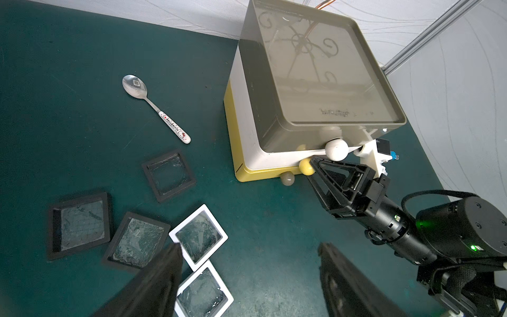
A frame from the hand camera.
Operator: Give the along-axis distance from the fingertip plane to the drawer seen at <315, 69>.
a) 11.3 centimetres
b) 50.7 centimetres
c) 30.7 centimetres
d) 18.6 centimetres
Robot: d
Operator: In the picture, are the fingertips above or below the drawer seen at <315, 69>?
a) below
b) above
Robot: a
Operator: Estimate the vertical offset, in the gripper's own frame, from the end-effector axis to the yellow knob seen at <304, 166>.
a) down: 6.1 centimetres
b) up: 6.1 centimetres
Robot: a
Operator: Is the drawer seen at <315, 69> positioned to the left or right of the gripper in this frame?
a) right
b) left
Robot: a
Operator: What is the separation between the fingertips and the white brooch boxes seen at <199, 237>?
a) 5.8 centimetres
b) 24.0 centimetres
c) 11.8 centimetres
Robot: b
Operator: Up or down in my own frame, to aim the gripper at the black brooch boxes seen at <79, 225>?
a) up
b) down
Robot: b
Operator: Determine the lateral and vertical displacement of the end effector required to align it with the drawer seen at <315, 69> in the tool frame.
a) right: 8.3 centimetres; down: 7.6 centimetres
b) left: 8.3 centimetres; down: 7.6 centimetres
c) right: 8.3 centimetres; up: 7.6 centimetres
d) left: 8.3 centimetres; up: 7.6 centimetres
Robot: c
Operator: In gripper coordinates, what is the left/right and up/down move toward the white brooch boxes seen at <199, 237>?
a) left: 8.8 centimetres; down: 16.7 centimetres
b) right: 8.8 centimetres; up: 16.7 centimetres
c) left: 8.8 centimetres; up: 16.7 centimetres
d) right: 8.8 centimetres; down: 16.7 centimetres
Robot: a
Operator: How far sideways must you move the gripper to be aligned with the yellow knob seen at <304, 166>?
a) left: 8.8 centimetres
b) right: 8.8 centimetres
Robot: b
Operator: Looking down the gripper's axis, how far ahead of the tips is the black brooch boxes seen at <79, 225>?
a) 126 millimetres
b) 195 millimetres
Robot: a
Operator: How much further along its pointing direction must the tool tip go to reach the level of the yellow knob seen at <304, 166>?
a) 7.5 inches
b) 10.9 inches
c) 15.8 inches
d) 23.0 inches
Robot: a
